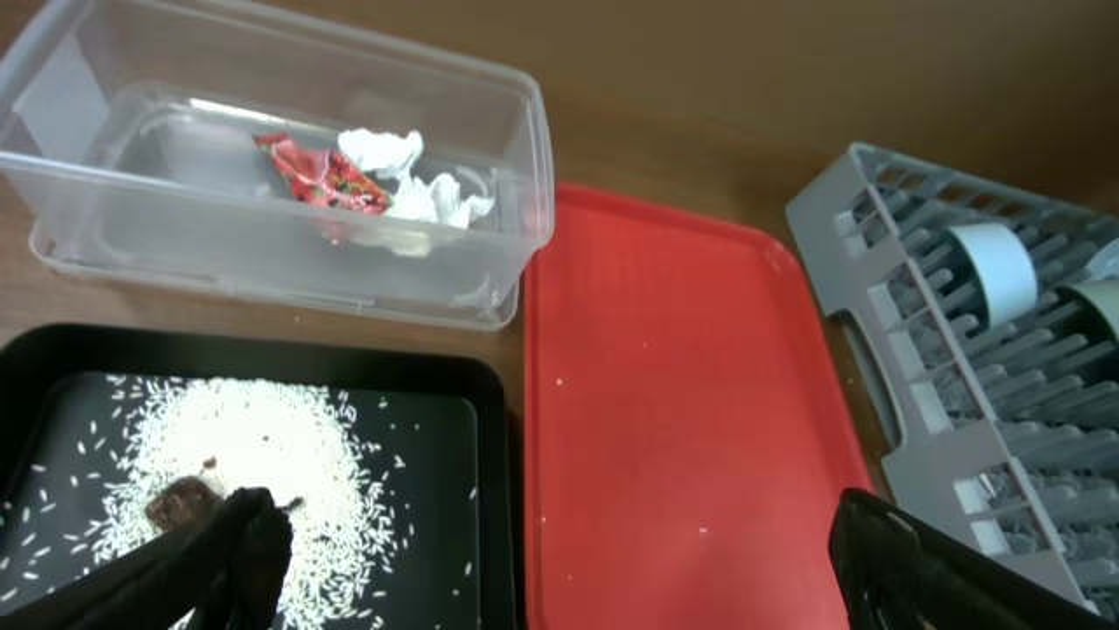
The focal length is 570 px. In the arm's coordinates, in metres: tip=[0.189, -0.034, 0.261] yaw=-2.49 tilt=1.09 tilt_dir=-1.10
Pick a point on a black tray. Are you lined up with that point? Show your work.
Black tray: at (60, 359)
Going straight down, the gripper lands: below the image
Offset right in the image: about -0.207 m
Offset up in the image: about 0.131 m
Image right, in the arm's axes = (cos(yaw), sin(yaw)) = (cos(-2.49), sin(-2.49)) = (-0.795, -0.606)
Image up, in the arm's axes = (-sin(yaw), cos(yaw)) = (0.606, -0.795)
Move = offset right * image right + offset up * image up = -0.207 * (-0.795, -0.606) + 0.131 * (0.606, -0.795) = (0.244, 0.021) m
Goal = tip + move = (0.189, -0.034) + (0.244, 0.021) = (0.433, -0.013) m
Length of the move = sqrt(0.244^2 + 0.021^2) = 0.245 m
Lined up (within 0.02 m)? 0.245 >= 0.02, so no
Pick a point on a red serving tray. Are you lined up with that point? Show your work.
Red serving tray: at (693, 457)
Going straight down, the gripper lands: below the image
Offset right in the image: about 0.203 m
Offset up in the image: about 0.134 m
Image right, in the arm's axes = (cos(yaw), sin(yaw)) = (cos(-2.49), sin(-2.49)) = (-0.795, -0.606)
Image up, in the arm's axes = (-sin(yaw), cos(yaw)) = (0.606, -0.795)
Move = offset right * image right + offset up * image up = 0.203 * (-0.795, -0.606) + 0.134 * (0.606, -0.795) = (-0.080, -0.230) m
Goal = tip + move = (0.189, -0.034) + (-0.080, -0.230) = (0.109, -0.264) m
Length of the move = sqrt((-0.080)^2 + (-0.230)^2) = 0.244 m
Lined up (within 0.02 m)? 0.244 >= 0.02, so no
